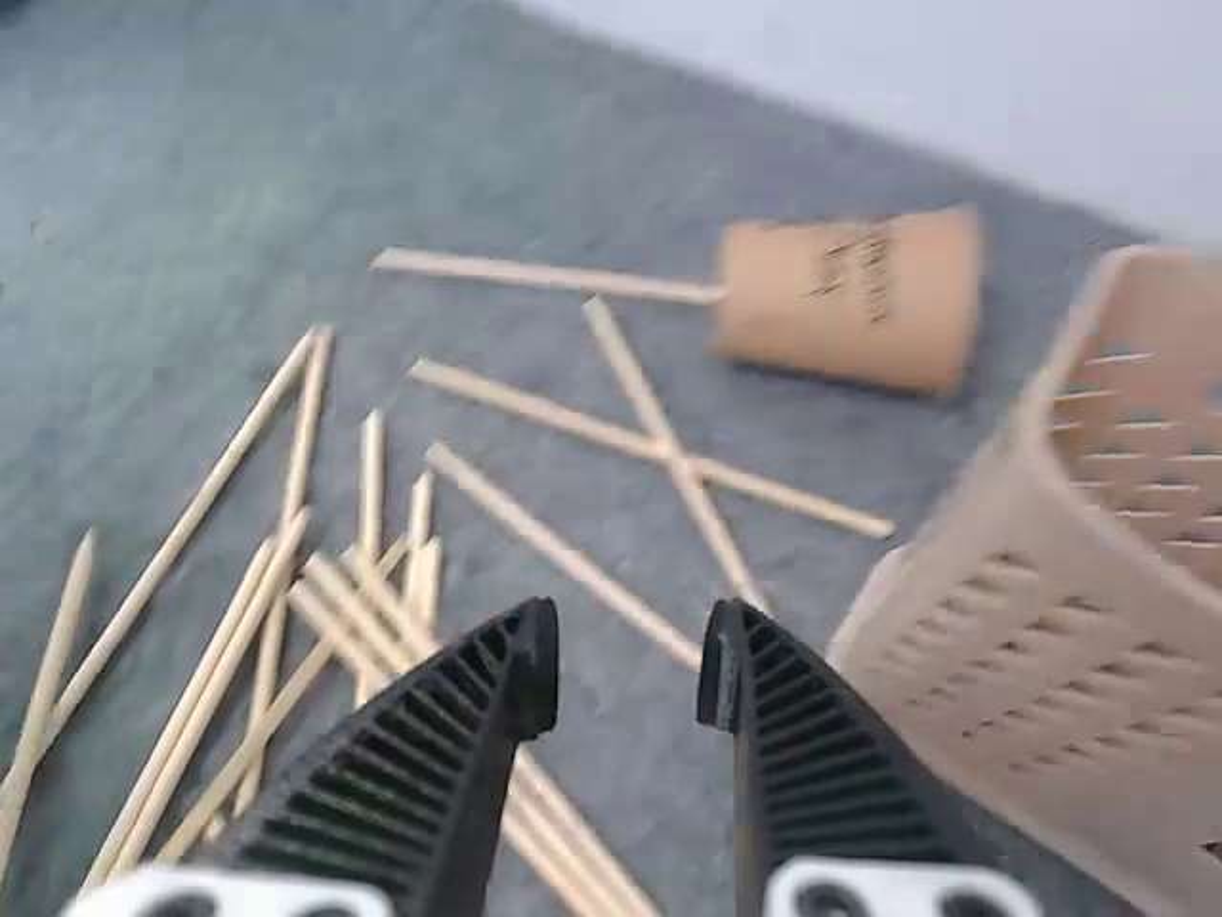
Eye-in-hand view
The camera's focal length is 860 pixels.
Query: What width must the gripper clear to close on the toppled paper cup (millimetres)?
Result: ~59 mm.
Query: Could you tell me how long the toppled paper cup is in the real world (millimetres)?
Result: ~90 mm.
Query: Which of the toppled paper cup and the beige perforated basket is at the greater distance from the camera?
Result: The toppled paper cup.
Query: How far is the toppled paper cup at pixel (846,300) from the beige perforated basket at pixel (1037,640) (millimetres)?
Result: ~155 mm.
